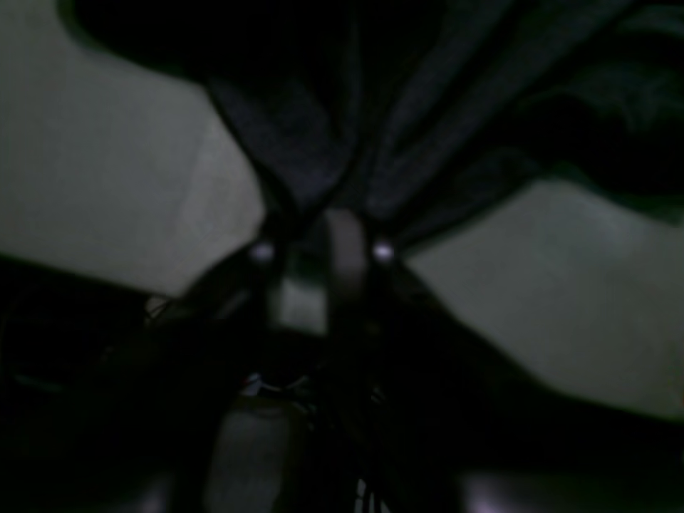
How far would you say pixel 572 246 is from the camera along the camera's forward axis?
0.581ft

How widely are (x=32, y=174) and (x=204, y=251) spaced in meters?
0.068

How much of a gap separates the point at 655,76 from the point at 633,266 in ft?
0.271

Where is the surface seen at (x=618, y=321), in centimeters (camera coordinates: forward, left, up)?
(17.9, -12.1, -2.9)

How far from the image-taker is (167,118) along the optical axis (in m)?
0.143

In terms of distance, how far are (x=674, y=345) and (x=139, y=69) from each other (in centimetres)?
25.6

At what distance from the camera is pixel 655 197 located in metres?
0.188

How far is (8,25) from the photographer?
0.449 feet

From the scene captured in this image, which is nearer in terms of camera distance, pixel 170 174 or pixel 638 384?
pixel 170 174

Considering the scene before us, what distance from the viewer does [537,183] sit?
170mm

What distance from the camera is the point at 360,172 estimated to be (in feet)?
0.459

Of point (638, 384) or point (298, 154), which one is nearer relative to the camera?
point (298, 154)

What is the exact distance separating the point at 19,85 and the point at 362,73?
0.422 ft

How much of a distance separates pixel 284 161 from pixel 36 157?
0.091m

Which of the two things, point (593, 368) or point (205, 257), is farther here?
point (593, 368)

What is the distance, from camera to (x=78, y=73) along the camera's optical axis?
139 millimetres

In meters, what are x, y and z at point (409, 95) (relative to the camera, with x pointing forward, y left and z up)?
(0.147, -0.025, 0.060)

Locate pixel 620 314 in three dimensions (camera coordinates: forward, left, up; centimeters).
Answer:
(17.9, -12.2, -2.6)

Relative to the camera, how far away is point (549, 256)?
0.174m

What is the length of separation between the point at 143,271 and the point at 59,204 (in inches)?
1.53

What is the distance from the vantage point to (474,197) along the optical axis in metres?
0.157
